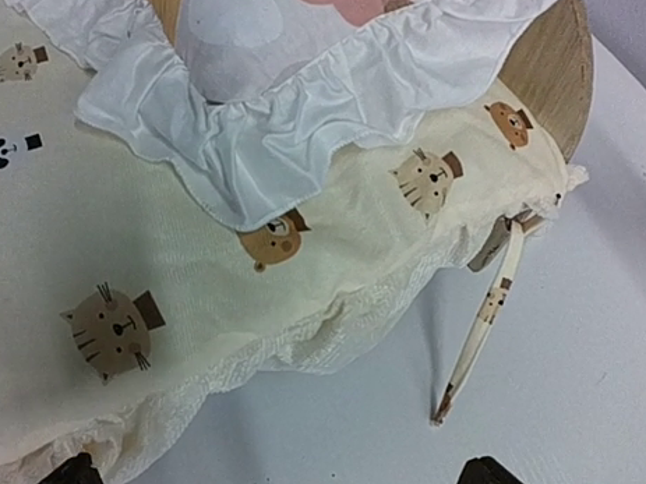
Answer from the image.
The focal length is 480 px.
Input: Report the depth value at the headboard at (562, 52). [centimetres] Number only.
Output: 20.8
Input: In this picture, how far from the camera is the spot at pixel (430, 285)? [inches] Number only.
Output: 14.2
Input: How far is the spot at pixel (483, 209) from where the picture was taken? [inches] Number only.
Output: 8.2
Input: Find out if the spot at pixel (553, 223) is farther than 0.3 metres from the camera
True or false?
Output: True
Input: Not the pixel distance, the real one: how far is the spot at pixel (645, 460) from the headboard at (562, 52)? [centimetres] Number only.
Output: 32.1
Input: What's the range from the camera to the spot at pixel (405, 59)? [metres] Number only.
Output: 0.183
